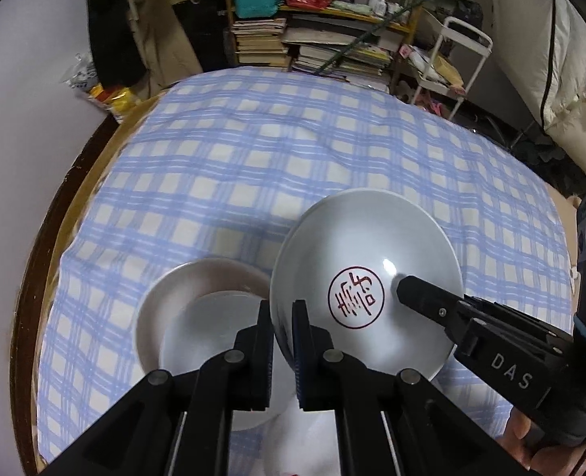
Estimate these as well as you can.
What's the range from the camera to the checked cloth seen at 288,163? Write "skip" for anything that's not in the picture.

0.293 m

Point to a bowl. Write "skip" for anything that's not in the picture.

364,292

